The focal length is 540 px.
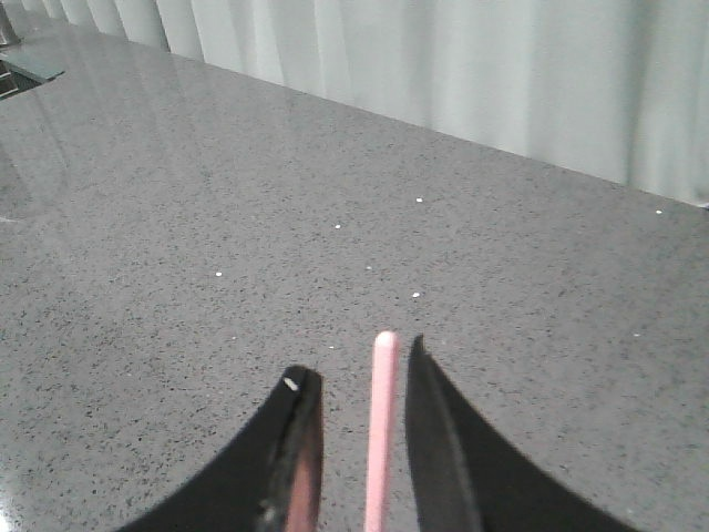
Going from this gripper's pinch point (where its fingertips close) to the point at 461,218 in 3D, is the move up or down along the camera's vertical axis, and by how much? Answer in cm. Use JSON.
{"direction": "up", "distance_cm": 6.7}

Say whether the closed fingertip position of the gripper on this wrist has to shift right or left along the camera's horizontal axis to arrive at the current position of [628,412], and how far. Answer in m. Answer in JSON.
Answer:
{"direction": "right", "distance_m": 0.189}

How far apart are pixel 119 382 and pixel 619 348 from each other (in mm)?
394

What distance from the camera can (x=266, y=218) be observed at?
1.949ft

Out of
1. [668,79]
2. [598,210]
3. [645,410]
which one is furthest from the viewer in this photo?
[598,210]

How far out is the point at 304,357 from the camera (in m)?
0.442

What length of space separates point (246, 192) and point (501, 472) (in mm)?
591

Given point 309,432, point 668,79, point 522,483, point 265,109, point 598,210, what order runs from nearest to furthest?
point 522,483
point 309,432
point 668,79
point 598,210
point 265,109

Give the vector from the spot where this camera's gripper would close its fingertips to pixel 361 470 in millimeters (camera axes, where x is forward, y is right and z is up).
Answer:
(249, 4, -113)

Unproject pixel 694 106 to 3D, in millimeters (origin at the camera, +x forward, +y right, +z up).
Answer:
(496, 309, 132)

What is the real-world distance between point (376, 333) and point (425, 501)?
0.355 metres

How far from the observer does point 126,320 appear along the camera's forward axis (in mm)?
491

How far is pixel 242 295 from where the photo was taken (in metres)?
0.504

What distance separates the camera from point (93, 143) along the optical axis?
76.3cm

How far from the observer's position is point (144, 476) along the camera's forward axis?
0.376m

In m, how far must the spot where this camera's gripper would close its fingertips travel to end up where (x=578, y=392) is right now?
0.330

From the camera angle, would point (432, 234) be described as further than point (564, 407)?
Yes

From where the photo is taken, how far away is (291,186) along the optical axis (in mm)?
638

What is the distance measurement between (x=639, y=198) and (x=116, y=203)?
575mm

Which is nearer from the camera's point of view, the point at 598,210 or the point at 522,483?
the point at 522,483

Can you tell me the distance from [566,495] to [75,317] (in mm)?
515

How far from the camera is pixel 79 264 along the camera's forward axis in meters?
0.561

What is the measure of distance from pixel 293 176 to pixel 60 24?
35.67 inches

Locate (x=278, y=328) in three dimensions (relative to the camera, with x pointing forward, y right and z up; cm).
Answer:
(46.9, -6.2, -6.5)

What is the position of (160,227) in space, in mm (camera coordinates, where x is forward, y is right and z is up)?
(599, -209, 28)

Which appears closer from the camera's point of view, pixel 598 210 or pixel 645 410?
pixel 645 410

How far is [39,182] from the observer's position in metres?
0.695
